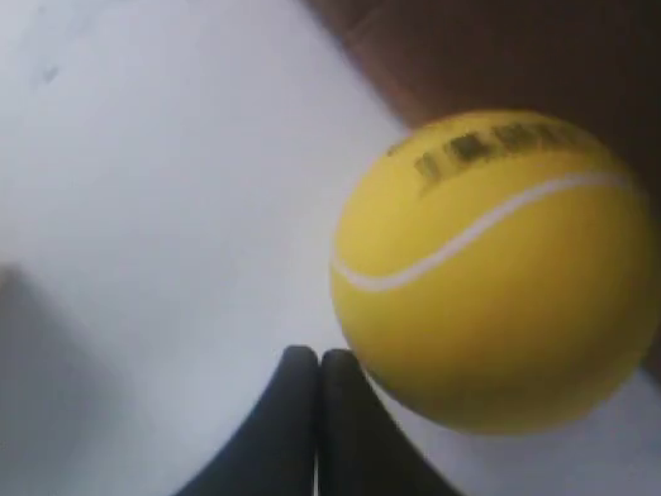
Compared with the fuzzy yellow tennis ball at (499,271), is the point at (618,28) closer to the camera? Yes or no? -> No
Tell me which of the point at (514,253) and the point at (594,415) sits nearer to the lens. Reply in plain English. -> The point at (514,253) is nearer the lens.
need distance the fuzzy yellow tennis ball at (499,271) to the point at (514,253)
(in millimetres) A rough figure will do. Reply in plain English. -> It's about 3 millimetres.
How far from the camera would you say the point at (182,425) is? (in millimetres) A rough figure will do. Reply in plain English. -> Close to 143 millimetres.
